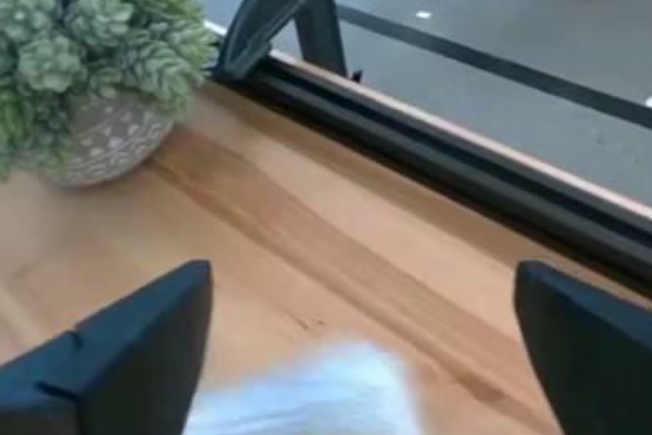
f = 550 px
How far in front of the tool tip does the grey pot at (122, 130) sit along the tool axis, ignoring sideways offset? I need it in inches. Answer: Looks like 6 inches.
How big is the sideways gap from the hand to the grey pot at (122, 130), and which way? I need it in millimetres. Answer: Probably 104 millimetres to the left.
